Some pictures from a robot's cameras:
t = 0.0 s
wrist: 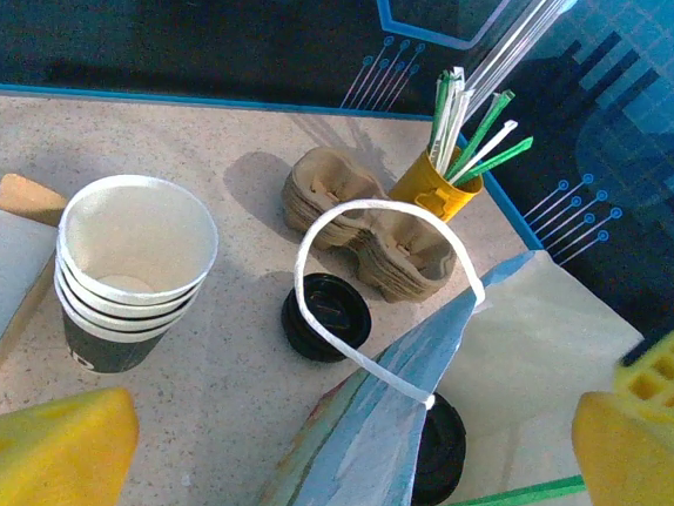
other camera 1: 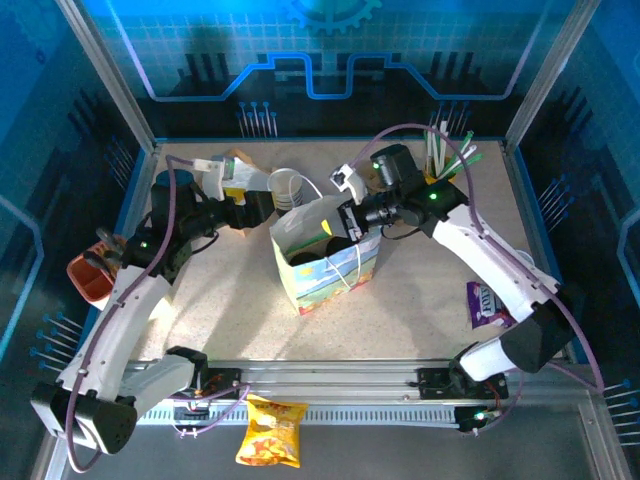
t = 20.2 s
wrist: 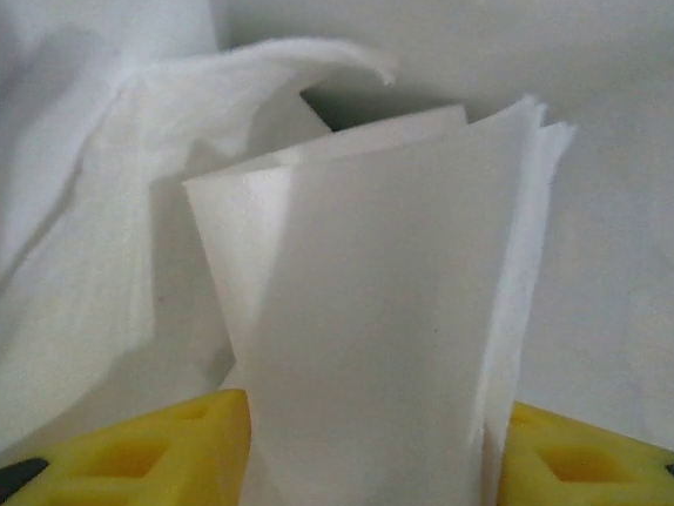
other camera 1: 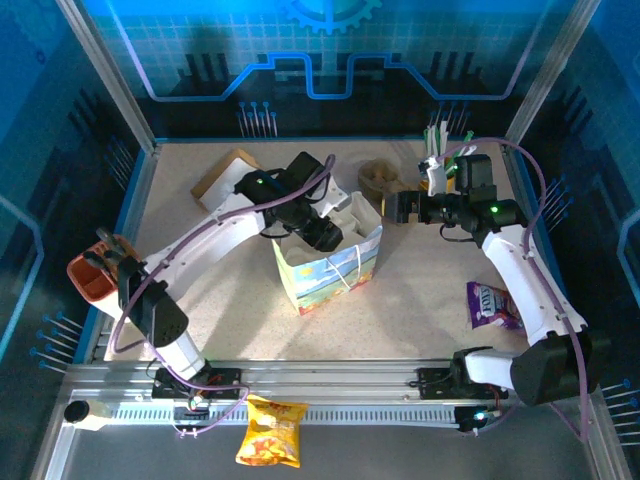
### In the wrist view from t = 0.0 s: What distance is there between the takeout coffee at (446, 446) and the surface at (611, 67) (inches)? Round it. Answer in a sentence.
Measured point to point, the takeout coffee at (446, 446) and the surface at (611, 67) are 27 inches apart.

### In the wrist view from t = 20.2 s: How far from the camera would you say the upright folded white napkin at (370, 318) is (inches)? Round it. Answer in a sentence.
The distance between the lens and the upright folded white napkin at (370, 318) is 4 inches.

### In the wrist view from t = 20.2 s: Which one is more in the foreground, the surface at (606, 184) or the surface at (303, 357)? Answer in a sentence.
Between the surface at (606, 184) and the surface at (303, 357), the one that comes first in depth is the surface at (303, 357).

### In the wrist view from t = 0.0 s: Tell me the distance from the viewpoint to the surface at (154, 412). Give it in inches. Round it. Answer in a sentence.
The depth of the surface at (154, 412) is 15 inches.

